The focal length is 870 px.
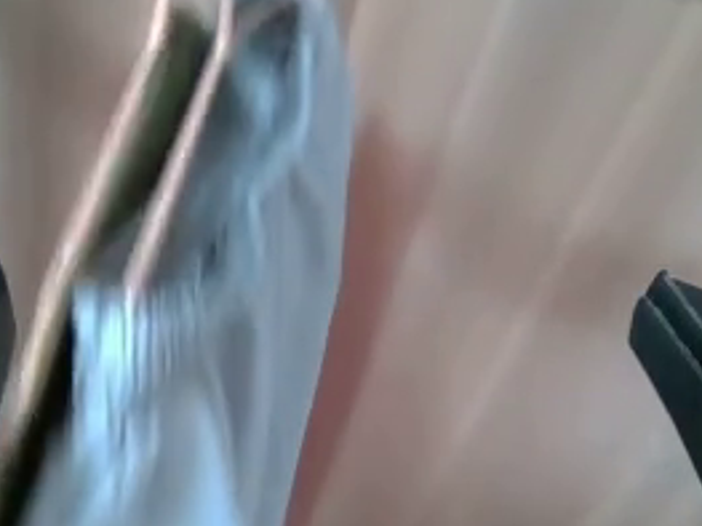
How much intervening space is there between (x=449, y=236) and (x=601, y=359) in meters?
0.165

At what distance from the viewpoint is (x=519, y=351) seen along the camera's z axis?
2.425 ft

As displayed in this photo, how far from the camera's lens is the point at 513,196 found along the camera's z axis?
64.2 centimetres

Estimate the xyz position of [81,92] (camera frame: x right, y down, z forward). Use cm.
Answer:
(-20.4, -12.9, 65.1)

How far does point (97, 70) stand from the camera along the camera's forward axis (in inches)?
25.24

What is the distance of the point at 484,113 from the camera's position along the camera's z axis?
0.607 metres

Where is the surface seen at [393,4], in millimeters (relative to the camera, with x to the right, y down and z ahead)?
(25, -162, 570)

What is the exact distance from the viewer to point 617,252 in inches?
26.03

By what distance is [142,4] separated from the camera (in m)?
0.607

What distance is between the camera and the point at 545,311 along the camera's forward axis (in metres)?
0.708

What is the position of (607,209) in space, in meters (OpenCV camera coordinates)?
(0.179, -0.037, 0.641)

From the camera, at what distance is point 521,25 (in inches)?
22.38

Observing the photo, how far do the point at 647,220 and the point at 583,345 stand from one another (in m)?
0.128

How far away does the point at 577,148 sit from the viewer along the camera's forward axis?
613 mm
